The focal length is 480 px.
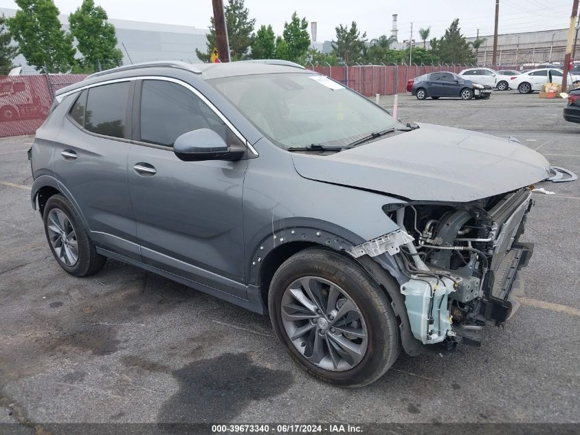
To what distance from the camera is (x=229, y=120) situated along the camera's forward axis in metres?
3.03

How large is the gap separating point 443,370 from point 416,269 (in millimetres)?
870

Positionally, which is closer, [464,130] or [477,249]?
[477,249]

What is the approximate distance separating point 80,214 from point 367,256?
2.77 metres

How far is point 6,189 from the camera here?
28.2 ft

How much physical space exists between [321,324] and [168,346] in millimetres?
1216

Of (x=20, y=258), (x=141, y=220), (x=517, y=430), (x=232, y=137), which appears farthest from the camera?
(x=20, y=258)

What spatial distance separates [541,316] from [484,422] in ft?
4.42

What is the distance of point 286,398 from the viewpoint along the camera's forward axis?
278 centimetres

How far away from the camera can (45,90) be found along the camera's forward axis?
18.2 m

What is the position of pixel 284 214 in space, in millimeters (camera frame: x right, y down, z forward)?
(-29, -16, 2734)

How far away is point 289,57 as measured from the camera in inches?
1890

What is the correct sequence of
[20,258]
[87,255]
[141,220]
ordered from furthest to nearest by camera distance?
[20,258] > [87,255] > [141,220]

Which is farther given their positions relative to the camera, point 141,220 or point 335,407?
point 141,220

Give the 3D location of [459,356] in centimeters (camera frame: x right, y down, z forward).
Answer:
(108, 89, 309)

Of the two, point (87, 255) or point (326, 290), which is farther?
point (87, 255)

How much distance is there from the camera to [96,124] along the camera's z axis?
3.99 m

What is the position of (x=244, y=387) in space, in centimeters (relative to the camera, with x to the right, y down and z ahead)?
(-27, 101, 289)

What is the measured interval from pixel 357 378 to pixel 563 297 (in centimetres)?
208

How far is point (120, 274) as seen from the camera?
467 cm

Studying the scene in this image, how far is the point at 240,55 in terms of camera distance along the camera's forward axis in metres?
47.6

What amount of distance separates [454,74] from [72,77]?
19.7 meters

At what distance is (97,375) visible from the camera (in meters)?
3.08
